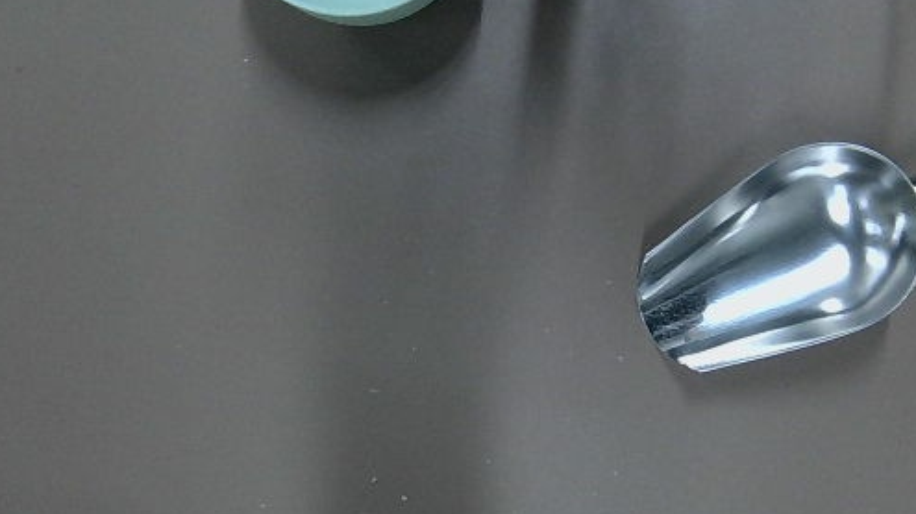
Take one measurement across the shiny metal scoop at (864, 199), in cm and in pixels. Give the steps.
Real span ≈ 8.6 cm
Edges: (846, 143), (900, 304)
Span in the image = √((900 − 846)² + (304 − 143)²) = 170 px
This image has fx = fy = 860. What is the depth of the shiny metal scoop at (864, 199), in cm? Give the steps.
Distance from the camera = focal length × real span / span in the image = 860 × 8.6 / 170 = 43.5 cm
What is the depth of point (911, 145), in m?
0.472
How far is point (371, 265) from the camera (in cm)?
48.0
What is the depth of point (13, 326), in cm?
48.5
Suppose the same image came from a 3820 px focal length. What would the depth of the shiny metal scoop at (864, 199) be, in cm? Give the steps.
Distance from the camera = focal length × real span / span in the image = 3820 × 8.6 / 170 = 193.2 cm
